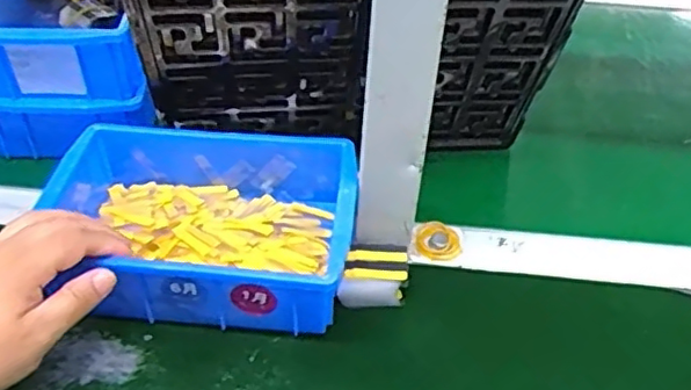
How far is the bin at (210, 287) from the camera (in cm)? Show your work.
Opposite edges: (34, 208), (352, 227)
True span ≈ 22.0 cm
Apparent span = √((352 − 34)² + (227 − 208)²) = 319 px
Focal length ≈ 690 px
Distance from the camera = focal length × true span / apparent span = 690 × 22.0 / 319 = 47.6 cm
